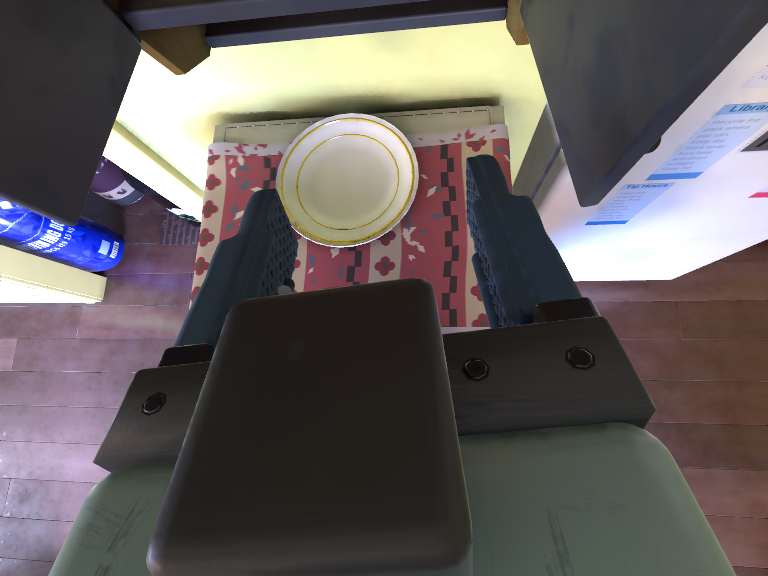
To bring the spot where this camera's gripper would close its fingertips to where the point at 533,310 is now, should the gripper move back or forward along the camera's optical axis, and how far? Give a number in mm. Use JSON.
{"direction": "back", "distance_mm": 66}

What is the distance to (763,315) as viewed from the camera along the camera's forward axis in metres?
1.374

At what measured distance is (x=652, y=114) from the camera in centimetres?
12.2

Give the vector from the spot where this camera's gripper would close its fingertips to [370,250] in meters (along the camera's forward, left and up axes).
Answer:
(0.269, 0.011, 0.007)

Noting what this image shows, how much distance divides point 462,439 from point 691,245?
1.253m

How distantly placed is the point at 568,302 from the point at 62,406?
212.0 cm

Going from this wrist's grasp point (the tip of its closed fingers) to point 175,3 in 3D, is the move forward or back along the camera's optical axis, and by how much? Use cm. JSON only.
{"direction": "forward", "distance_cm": 7.7}

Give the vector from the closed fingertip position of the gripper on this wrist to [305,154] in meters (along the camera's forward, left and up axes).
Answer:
(0.293, 0.086, 0.120)

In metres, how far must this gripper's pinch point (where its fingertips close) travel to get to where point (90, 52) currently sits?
0.187

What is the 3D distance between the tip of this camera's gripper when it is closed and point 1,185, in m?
0.173

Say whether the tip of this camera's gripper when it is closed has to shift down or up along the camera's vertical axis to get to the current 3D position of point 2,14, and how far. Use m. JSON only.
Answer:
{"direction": "up", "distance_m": 0.084}

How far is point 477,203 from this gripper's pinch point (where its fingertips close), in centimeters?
4.7

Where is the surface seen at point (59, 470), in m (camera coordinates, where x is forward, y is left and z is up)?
(1.563, 1.295, -0.728)

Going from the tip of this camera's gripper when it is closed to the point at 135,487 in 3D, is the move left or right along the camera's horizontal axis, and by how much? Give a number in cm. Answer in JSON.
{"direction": "left", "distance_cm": 3.7}

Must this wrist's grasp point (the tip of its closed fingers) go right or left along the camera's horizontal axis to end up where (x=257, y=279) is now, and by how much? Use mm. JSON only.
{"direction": "left", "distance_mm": 34}

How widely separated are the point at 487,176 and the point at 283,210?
78 millimetres

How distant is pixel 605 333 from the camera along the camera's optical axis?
70mm

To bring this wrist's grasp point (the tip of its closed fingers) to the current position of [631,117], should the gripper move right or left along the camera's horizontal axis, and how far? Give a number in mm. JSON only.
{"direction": "right", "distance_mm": 87}

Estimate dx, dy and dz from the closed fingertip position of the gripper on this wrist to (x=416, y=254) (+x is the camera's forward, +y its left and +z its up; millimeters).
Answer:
(261, -38, 2)

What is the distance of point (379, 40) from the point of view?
0.381 meters
